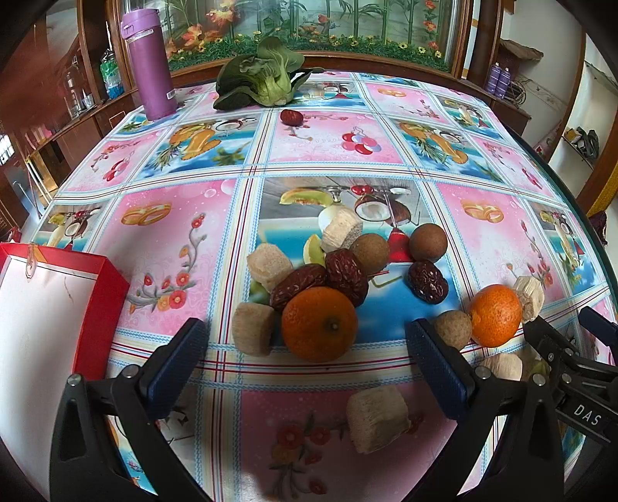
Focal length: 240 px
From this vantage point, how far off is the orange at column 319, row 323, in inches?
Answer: Its depth is about 3.4 in.
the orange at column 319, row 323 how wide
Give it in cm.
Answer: It's about 3.0 cm across.
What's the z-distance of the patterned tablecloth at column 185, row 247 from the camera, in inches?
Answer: Roughly 5.5 in from the viewpoint.
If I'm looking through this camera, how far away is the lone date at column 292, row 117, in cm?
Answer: Looks like 23.3 cm.
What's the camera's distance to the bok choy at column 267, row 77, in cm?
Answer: 23.1 cm, roughly.
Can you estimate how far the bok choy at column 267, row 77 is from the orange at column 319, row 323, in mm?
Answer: Around 289 mm, point to point.
